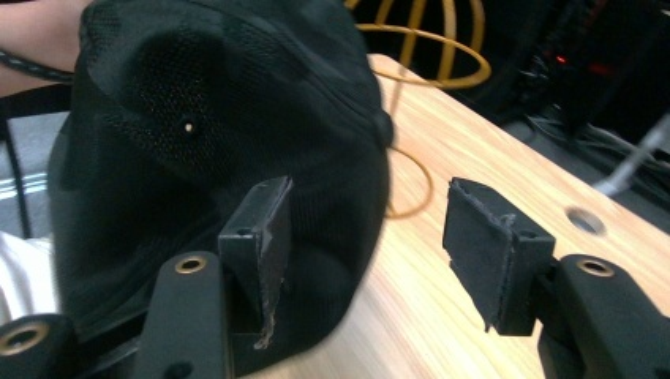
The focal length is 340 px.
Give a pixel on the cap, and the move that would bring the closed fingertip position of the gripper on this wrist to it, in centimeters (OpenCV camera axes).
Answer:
[196, 142], offset (-6.2, -2.4, 2.0)

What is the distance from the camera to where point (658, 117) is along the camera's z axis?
5.617 feet

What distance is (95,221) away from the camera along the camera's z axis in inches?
5.66

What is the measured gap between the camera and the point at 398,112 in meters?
0.62

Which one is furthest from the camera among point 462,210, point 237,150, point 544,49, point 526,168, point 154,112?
point 544,49

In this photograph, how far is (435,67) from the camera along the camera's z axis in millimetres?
1724

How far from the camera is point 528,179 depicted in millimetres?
521

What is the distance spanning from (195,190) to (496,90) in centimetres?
179.0

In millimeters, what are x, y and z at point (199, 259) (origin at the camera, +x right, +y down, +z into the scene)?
(-28, 15, 72)

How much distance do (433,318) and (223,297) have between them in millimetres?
312

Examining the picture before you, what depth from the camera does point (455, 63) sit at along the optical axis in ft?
5.63

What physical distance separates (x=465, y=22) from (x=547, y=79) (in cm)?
65.1

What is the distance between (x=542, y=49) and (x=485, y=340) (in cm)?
202.2

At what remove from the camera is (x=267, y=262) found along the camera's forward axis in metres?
0.08

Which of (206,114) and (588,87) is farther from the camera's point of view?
(588,87)

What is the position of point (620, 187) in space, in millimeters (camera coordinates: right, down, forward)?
(1292, -9, 1541)

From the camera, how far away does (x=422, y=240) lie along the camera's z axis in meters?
0.40

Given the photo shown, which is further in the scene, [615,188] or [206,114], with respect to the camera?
[615,188]
